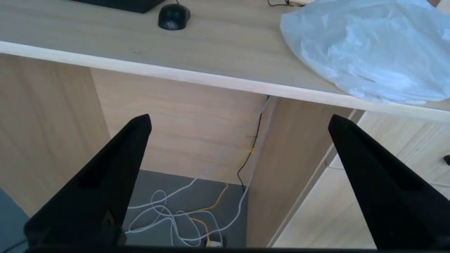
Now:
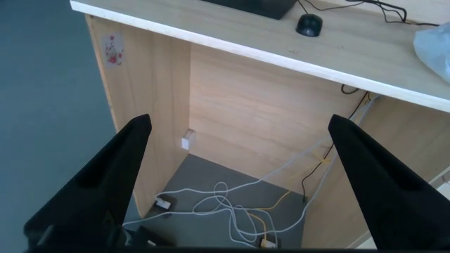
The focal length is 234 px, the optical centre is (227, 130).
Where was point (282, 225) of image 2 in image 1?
[225, 222]
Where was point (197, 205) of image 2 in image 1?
[134, 222]
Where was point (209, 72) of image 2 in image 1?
[114, 76]
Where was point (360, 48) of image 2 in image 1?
[224, 37]
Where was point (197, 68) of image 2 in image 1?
[98, 74]
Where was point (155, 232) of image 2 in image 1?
out of view
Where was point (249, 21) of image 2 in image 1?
[99, 19]
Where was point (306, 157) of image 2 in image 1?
[237, 149]
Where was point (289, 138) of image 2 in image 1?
[215, 134]
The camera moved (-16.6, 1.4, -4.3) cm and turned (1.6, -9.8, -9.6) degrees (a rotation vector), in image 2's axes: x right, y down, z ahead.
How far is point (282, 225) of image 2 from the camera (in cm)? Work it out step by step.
In image 1: (225, 222)
Lens distortion: small
Corrected for the turn = (225, 222) rotated by (-1.6, 9.8, 9.6) degrees = (249, 232)
Disparity in x = 249 - 282 = -33 px
Pixels from centre = 249 - 227 = 22 px
Depth = (focal length · move right - pixels from centre · move ahead) / disparity = (234 · (-16.6) - 22 · (-4.3)) / (-33) = (-3884.4 - (-94.6)) / (-33) = -3789.8 / (-33) = 114.8 cm
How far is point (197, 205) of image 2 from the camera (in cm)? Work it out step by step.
In image 1: (134, 222)
Lens distortion: small
Corrected for the turn = (134, 222) rotated by (-1.6, 9.8, 9.6) degrees = (163, 211)
Disparity in x = 163 - 197 = -34 px
Pixels from centre = 163 - 227 = -64 px
Depth = (focal length · move right - pixels from centre · move ahead) / disparity = (234 · (-16.6) - (-64) · (-4.3)) / (-34) = (-3884.4 - 275.2) / (-34) = -4159.6 / (-34) = 122.3 cm
